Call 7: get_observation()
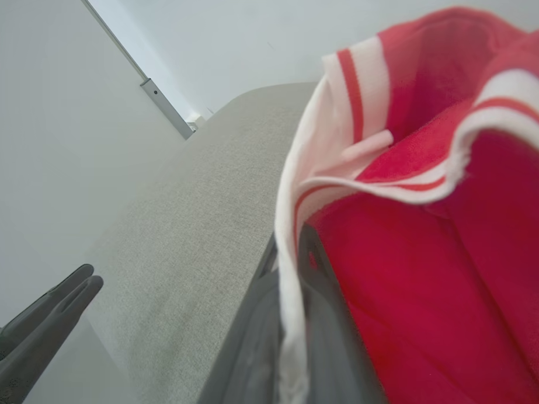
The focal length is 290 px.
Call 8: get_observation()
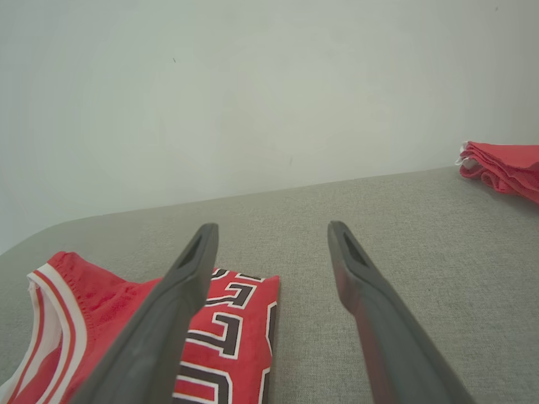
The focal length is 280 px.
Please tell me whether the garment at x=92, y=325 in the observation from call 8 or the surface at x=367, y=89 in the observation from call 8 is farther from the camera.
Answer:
surface at x=367, y=89 in the observation from call 8
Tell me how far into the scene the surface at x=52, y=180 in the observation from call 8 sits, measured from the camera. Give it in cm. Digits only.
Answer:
77.6
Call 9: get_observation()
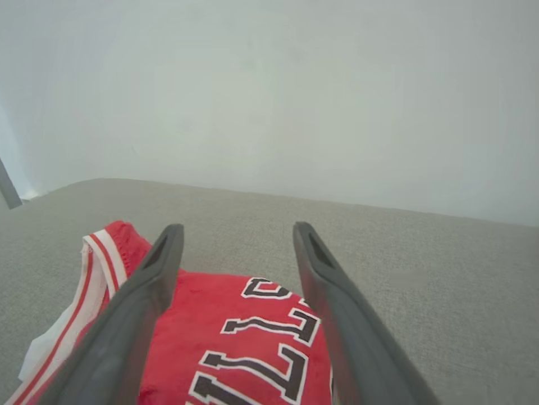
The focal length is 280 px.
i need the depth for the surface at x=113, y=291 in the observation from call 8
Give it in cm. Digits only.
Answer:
25.7
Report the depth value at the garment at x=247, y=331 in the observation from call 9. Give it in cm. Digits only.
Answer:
17.6
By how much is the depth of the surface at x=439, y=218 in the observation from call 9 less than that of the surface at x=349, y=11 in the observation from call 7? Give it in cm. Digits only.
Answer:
12.8
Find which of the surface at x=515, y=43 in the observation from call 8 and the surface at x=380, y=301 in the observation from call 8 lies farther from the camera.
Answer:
surface at x=515, y=43 in the observation from call 8
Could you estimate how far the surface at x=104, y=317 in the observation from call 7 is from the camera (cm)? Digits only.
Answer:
37.0
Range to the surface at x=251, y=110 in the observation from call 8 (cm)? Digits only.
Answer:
59.9
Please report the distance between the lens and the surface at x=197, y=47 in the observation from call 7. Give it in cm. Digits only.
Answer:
86.2
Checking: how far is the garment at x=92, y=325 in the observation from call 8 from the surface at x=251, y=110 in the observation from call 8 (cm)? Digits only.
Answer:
49.1
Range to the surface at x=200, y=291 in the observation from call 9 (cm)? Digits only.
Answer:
21.6
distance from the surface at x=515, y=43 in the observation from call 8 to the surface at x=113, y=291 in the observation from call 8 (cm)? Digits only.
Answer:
70.4
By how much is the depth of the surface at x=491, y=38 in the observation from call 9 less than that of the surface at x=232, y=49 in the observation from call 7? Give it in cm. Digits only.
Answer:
33.1
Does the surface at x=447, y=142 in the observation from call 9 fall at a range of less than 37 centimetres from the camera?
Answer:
No
